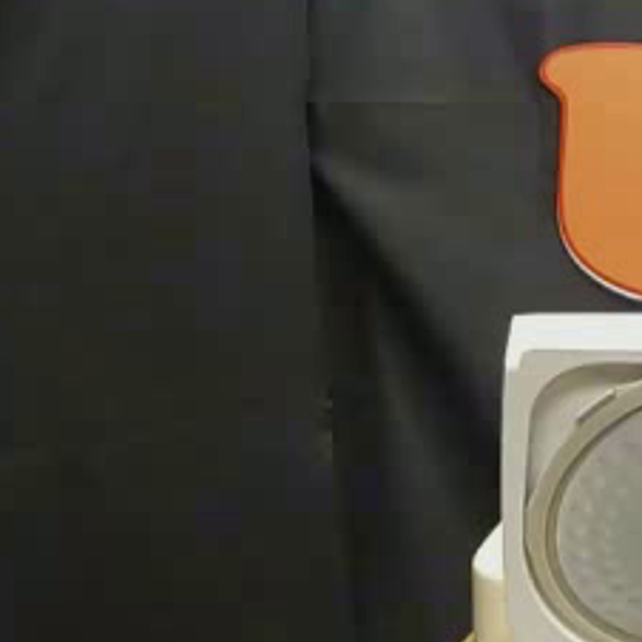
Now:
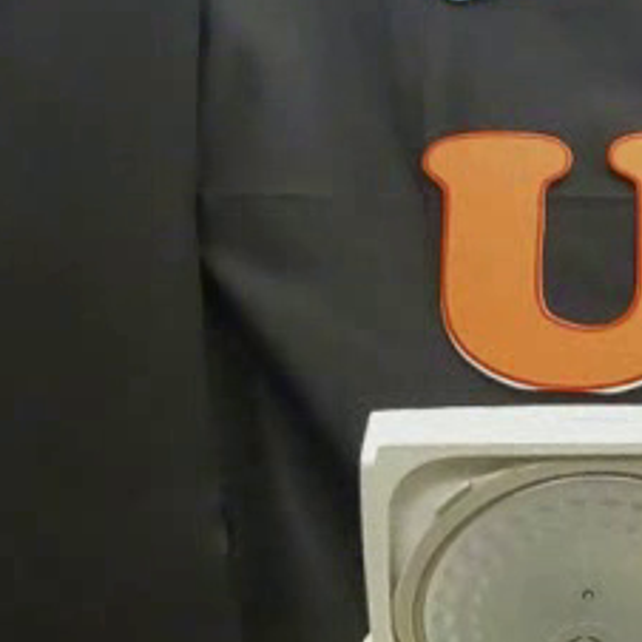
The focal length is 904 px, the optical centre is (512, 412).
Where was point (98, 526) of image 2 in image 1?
[204, 437]
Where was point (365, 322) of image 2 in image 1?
[479, 231]
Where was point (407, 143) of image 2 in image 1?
[523, 53]
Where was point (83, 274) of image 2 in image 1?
[194, 184]
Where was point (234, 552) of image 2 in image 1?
[340, 465]
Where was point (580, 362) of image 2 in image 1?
out of view
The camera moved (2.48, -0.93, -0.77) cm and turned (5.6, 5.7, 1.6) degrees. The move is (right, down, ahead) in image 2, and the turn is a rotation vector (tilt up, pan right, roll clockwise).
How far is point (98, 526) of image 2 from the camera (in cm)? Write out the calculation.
In image 1: (204, 437)
Lens distortion: too large to triangulate
Depth ≈ 83.0 cm
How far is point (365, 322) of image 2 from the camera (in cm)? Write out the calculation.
In image 1: (479, 231)
Lens distortion: too large to triangulate
Depth ≈ 94.0 cm
